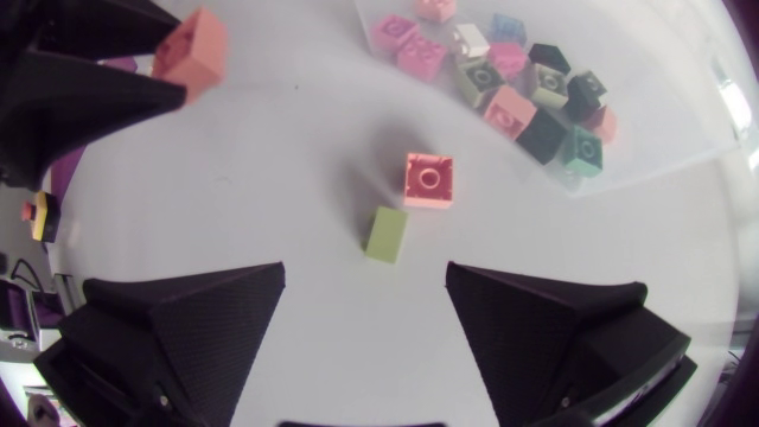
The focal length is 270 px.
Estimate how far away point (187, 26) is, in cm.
7.2
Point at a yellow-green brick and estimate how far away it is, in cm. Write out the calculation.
Pixel: (386, 233)
Opposite edges: (378, 260), (393, 209)
Size in pixels = √((393 - 378)² + (260 - 209)²) = 53 px
Real size ≈ 3.1 cm
Distance = focal length × real size / size in pixels = 270 × 3.1 / 53 = 15.8 cm
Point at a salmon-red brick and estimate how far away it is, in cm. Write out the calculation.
Pixel: (427, 178)
Opposite edges: (427, 207), (430, 155)
Size in pixels = √((430 - 427)² + (207 - 155)²) = 52 px
Real size ≈ 3.5 cm
Distance = focal length × real size / size in pixels = 270 × 3.5 / 52 = 18.2 cm
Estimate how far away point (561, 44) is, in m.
0.08
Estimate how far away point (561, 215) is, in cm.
17.6
